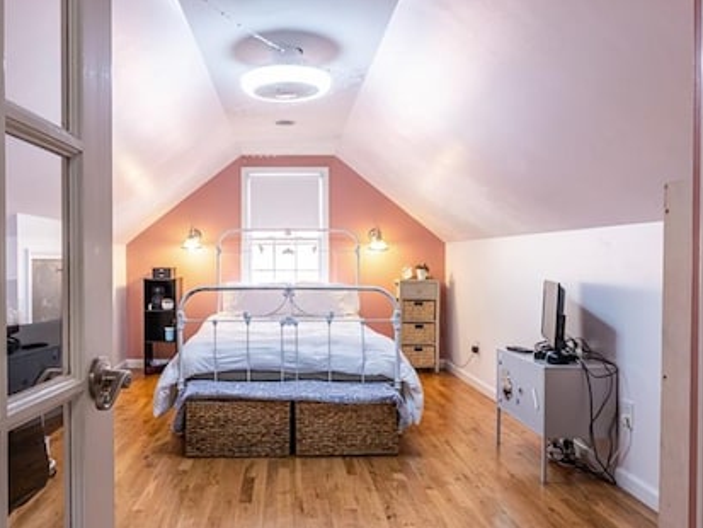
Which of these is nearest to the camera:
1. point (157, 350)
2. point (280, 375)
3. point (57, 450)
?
point (57, 450)

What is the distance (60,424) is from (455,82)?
8.51 feet

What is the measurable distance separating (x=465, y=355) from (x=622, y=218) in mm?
2637

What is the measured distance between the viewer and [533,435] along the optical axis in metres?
3.64

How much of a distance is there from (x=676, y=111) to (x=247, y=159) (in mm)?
4399

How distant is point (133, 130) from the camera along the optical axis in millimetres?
3234

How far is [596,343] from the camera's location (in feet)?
10.4

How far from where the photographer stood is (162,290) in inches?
209

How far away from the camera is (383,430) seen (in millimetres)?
3149

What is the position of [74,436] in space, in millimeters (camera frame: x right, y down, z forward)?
(-360, 224, 674)

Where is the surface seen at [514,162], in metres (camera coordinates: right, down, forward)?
(0.88, -0.55, 3.15)

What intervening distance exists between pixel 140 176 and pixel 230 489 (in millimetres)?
2440

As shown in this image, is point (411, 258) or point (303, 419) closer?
point (303, 419)

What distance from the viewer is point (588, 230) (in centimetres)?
331

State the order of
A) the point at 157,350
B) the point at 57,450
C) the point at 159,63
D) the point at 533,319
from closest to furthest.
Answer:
the point at 57,450 < the point at 159,63 < the point at 533,319 < the point at 157,350

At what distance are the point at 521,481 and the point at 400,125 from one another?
2.32 meters

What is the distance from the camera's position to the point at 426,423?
12.7 feet

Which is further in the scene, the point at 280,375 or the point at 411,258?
the point at 411,258

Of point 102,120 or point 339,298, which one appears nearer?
point 102,120

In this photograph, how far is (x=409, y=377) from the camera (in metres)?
3.32

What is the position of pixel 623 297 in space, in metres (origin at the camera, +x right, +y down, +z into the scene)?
(1.35, 0.17, 2.94)

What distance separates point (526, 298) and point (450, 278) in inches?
72.2

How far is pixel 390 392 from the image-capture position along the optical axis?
3.18m
